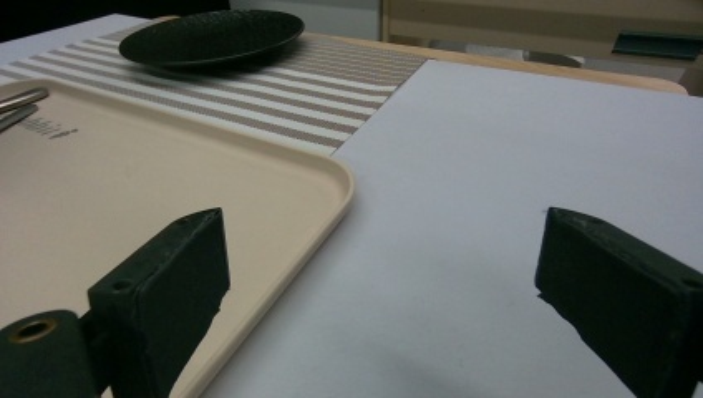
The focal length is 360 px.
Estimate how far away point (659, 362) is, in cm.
6.5
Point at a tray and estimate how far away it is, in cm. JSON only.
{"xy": [113, 165], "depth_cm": 24.7}
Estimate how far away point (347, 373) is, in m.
0.136
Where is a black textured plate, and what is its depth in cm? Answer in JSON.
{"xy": [221, 37], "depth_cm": 44.7}
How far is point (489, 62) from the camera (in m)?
0.424
